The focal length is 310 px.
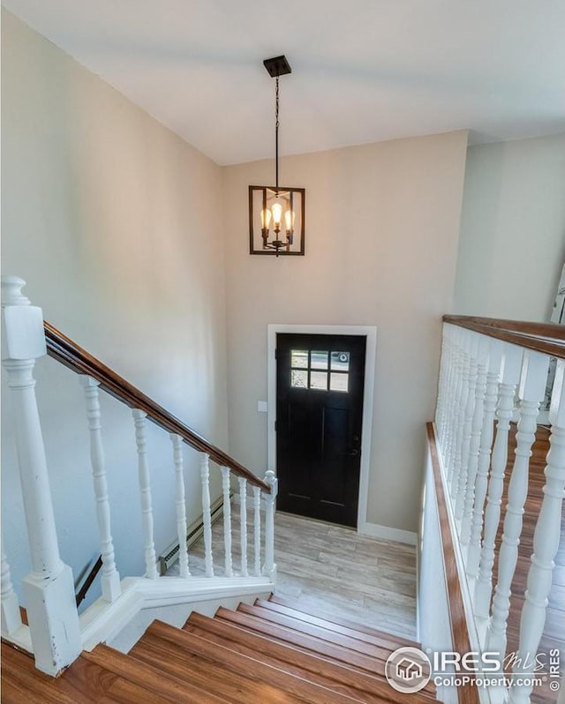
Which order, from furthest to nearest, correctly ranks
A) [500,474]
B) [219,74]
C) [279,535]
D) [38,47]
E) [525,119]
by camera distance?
[279,535] > [525,119] > [219,74] > [38,47] > [500,474]

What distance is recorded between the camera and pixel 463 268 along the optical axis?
2.90m

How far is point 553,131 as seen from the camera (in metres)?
2.50

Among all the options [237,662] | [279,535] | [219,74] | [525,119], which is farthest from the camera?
[279,535]

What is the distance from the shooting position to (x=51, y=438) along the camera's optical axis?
1.70 meters

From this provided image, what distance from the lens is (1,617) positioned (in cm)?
91

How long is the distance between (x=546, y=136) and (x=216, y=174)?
9.51ft

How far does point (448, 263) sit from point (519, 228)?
27.0 inches

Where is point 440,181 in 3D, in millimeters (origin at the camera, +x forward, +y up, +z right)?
(2656, 1452, 1347)

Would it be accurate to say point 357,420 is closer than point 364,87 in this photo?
No

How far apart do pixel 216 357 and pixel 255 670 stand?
100 inches

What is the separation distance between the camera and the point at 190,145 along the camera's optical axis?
8.97ft

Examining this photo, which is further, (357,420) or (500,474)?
(357,420)

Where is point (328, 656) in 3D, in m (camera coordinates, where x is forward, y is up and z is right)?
(1.71, -1.67, 0.25)

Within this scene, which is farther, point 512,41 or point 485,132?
point 485,132

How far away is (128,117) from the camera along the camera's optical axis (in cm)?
211

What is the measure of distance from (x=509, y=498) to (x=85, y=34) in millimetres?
2646

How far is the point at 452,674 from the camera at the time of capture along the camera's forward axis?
1057mm

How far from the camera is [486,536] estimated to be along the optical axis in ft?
2.93

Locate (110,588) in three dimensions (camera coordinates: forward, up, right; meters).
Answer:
(1.12, -0.85, -0.61)

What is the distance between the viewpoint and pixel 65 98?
1711 mm

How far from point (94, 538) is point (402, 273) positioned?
3078 millimetres

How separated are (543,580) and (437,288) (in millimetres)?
2538
